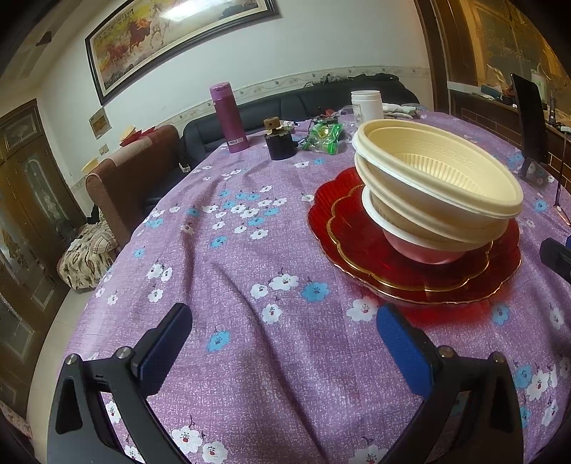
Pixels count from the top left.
- What's the distance between the point at [342, 336] and the point at [187, 135] (millimeters)?
- Around 1814 millimetres, point to point.
- What is the depth value of the point at [342, 336] (millimeters)?
- Roughly 143 millimetres.
- Could you estimate how far the point at [416, 333] is from the camera (millimeters)?
- I'd estimate 75 millimetres.
